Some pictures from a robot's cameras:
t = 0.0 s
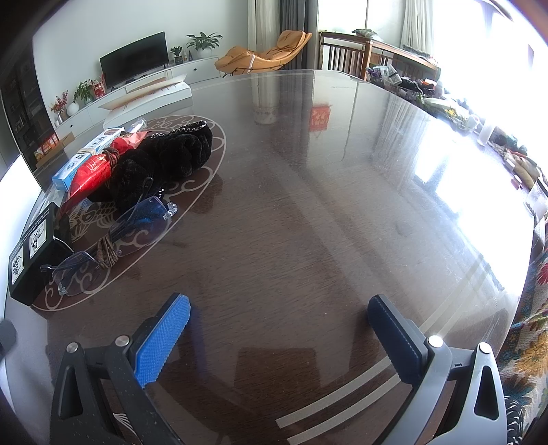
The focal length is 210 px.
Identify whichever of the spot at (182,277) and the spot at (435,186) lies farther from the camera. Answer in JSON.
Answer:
{"estimate": "spot at (435,186)"}
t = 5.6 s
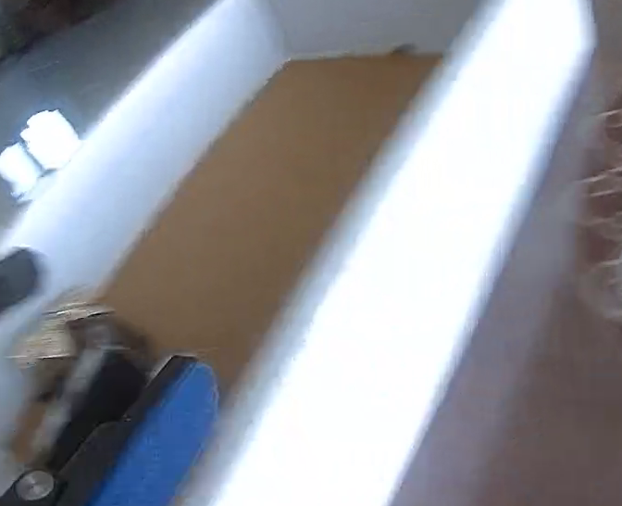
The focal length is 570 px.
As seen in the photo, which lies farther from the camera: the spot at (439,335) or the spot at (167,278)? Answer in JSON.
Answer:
{"estimate": "spot at (167,278)"}
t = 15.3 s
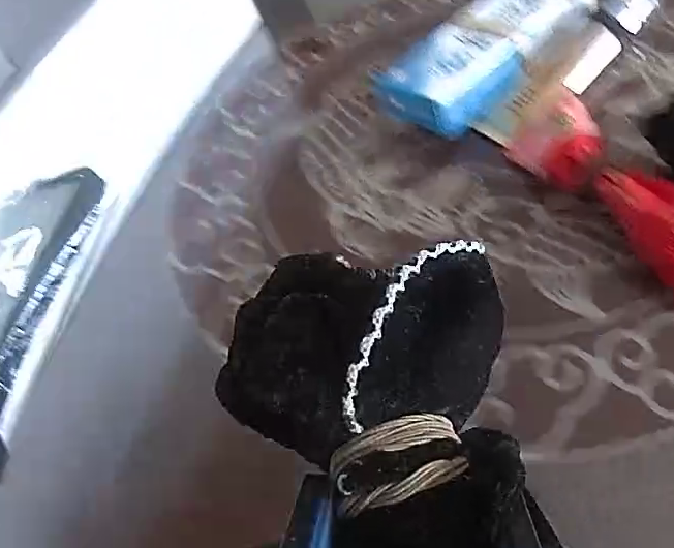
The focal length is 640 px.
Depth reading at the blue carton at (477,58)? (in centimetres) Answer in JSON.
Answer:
{"estimate_cm": 31.3}
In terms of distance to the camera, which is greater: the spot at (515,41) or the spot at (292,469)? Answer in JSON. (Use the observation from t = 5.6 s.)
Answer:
{"estimate": "spot at (515,41)"}
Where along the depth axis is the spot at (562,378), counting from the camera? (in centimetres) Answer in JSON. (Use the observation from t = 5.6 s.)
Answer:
{"estimate_cm": 22.1}
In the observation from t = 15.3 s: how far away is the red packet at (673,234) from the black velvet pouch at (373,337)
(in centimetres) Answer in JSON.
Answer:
{"estimate_cm": 14.9}
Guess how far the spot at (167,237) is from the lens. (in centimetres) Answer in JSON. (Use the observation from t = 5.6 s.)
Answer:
{"estimate_cm": 43.1}
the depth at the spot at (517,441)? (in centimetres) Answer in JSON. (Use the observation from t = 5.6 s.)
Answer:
{"estimate_cm": 21.5}
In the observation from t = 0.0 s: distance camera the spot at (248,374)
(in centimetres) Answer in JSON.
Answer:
{"estimate_cm": 9.2}
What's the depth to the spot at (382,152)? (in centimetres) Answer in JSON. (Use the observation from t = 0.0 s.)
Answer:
{"estimate_cm": 21.2}
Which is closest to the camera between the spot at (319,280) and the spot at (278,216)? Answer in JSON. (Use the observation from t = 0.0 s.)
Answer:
{"estimate": "spot at (319,280)"}
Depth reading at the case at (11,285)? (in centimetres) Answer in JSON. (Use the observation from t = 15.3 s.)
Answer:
{"estimate_cm": 18.5}
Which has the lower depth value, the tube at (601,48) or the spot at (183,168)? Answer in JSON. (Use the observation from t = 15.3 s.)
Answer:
{"estimate": "tube at (601,48)"}
